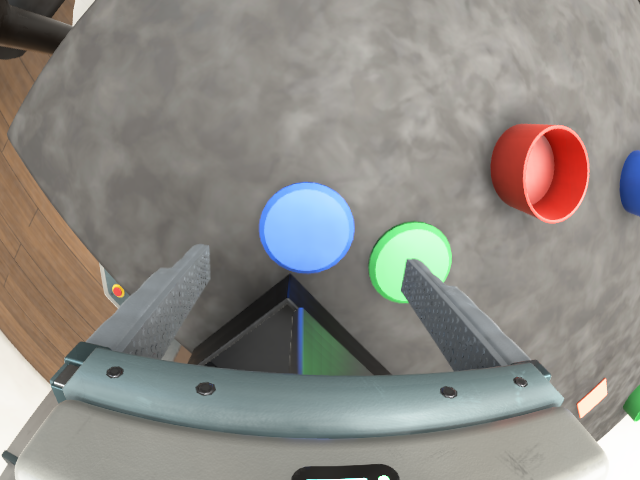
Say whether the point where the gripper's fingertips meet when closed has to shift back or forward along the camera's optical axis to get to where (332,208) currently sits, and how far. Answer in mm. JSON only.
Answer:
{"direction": "forward", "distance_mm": 71}

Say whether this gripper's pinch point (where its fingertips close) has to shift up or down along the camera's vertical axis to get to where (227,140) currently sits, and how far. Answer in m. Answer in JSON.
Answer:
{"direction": "up", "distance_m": 0.106}

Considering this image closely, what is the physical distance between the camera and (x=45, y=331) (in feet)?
4.089

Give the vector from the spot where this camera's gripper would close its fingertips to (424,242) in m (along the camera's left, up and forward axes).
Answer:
(-0.106, 0.017, 0.085)

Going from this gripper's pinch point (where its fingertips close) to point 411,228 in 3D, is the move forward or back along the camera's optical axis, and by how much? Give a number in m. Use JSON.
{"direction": "forward", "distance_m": 0.081}

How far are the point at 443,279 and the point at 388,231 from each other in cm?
7.8

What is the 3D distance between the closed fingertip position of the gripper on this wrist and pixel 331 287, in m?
0.112

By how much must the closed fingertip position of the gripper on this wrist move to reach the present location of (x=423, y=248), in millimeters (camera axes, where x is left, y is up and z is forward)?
(-106, 11, 87)

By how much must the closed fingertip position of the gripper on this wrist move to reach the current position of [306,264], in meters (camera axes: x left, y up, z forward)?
(0.005, -0.003, 0.087)

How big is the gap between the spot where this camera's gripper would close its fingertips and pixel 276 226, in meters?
0.086

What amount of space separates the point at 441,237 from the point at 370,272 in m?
0.076

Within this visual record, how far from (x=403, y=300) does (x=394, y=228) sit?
75 millimetres

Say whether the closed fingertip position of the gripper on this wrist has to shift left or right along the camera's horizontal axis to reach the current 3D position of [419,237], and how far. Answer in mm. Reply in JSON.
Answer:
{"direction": "right", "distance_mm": 100}

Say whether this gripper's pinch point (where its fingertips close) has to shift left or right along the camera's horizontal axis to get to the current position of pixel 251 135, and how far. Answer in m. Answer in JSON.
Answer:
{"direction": "left", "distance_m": 0.052}

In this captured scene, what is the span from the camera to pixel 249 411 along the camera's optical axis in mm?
60

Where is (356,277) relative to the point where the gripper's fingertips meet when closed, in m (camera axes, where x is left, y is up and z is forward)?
(-0.043, -0.017, 0.104)

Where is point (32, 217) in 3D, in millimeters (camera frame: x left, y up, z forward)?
(1311, 103, 1052)

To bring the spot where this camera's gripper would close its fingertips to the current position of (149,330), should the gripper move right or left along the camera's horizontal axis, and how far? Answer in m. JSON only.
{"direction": "left", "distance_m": 0.057}

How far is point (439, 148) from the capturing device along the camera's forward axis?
0.274 metres

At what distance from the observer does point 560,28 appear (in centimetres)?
23.0
